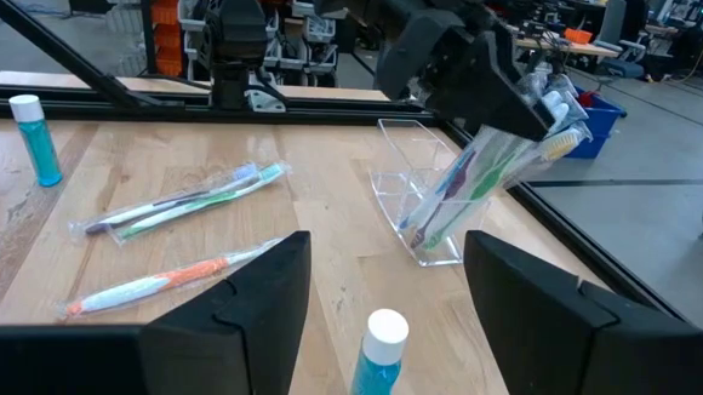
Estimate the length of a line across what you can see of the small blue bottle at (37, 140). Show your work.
Real size ≈ 9.3 cm
Endpoints: (22, 95), (52, 184)
Apparent size = √((52 − 22)² + (184 − 95)²) = 94 px
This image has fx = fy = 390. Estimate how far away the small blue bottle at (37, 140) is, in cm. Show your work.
Depth = focal length × real size / apparent size = 390 × 9.3 / 94 = 38.6 cm
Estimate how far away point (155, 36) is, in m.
2.352
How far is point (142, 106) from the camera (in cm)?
54.9
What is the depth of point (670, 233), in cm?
218.3
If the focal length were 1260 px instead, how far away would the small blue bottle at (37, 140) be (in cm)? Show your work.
Depth = focal length × real size / apparent size = 1260 × 9.3 / 94 = 124.7 cm
